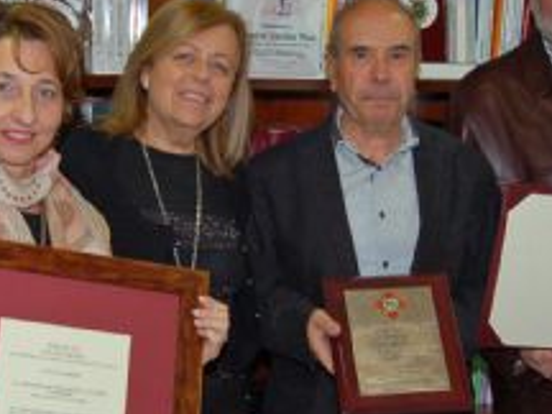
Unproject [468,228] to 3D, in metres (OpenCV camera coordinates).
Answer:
(0.43, 0.05, 2.71)

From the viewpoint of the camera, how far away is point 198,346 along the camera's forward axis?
2.20m

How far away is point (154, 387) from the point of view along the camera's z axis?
213cm

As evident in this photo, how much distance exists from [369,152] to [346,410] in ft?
1.94

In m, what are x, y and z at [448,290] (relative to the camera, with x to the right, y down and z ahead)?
(0.36, 0.17, 2.51)

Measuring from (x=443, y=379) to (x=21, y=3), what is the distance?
1138 millimetres

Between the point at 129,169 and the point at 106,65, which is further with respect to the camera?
the point at 106,65

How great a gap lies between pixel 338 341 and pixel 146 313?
487mm

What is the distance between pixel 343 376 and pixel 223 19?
32.1 inches

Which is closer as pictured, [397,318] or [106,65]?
[397,318]

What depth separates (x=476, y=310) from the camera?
268 cm

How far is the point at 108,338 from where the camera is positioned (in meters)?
2.09

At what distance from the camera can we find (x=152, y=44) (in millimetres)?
2604

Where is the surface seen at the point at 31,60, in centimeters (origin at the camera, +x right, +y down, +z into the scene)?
(-46, -28, 228)

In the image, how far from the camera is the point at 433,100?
3995 mm

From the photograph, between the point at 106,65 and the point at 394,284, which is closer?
the point at 394,284

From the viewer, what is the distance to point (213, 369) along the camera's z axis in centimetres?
266

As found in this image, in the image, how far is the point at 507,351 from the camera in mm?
2875

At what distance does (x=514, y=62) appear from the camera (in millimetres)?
2974

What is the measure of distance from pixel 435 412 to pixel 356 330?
232mm

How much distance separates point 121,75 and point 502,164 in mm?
951
